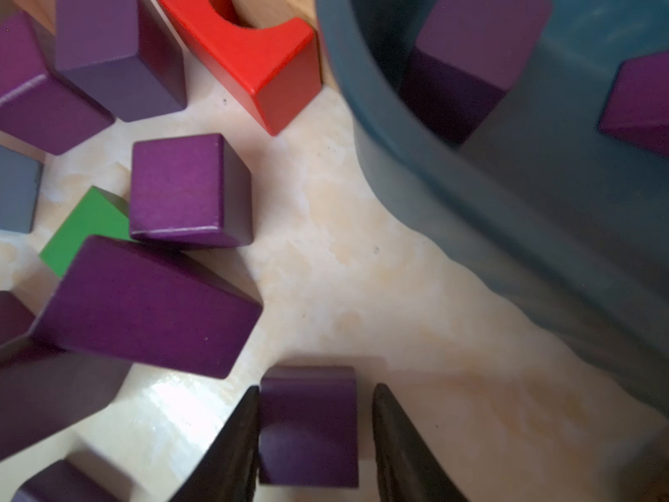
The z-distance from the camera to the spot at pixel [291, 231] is 4.3 inches.
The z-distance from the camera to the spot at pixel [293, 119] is 4.4 inches.
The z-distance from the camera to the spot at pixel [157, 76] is 3.8 inches.
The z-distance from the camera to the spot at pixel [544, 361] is 4.0 inches.
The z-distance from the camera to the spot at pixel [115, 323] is 2.9 inches.
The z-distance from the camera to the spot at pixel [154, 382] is 4.0 inches.
